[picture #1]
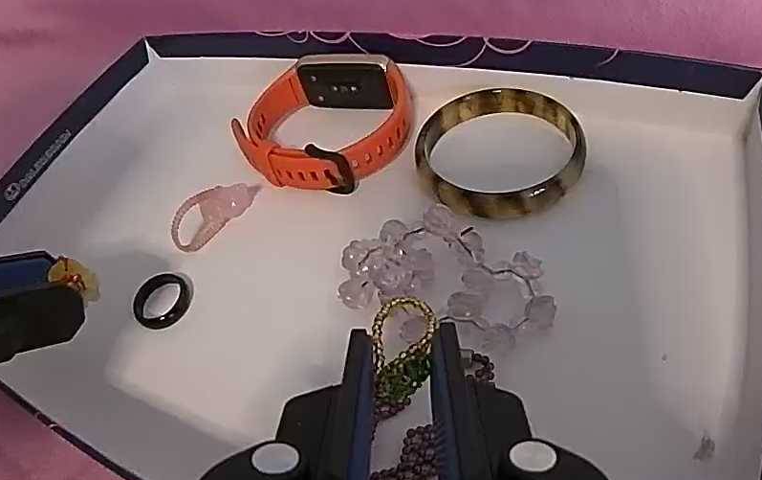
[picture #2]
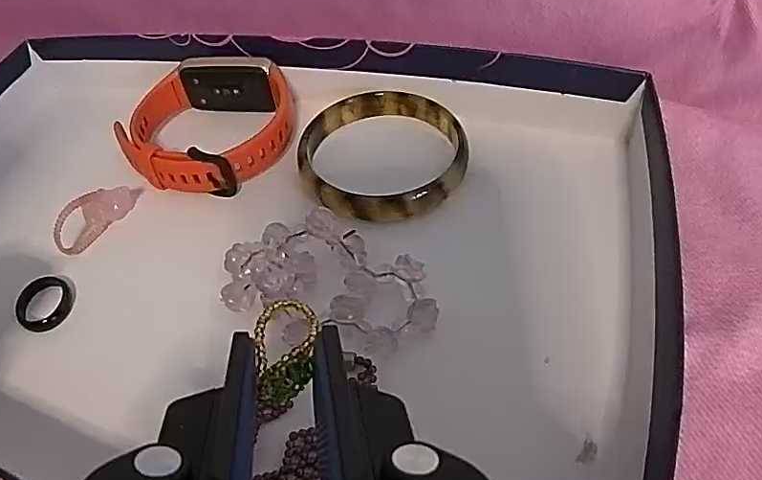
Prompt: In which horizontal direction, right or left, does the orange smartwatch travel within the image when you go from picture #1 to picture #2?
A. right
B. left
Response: B

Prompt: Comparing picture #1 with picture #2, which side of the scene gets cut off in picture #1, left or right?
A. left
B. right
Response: B

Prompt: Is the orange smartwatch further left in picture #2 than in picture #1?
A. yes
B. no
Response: A

